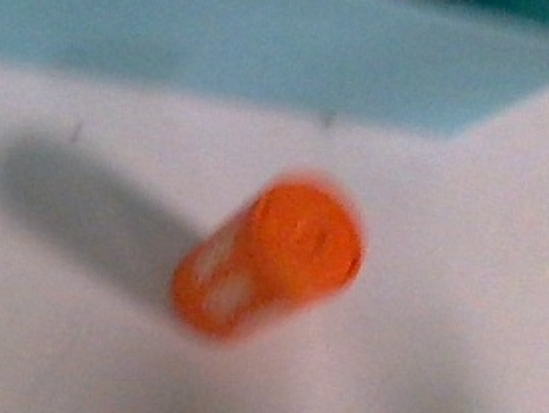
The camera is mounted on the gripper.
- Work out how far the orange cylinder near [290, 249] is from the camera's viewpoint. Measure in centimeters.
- approximately 28 centimeters
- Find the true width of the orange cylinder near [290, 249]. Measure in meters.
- approximately 0.04 meters
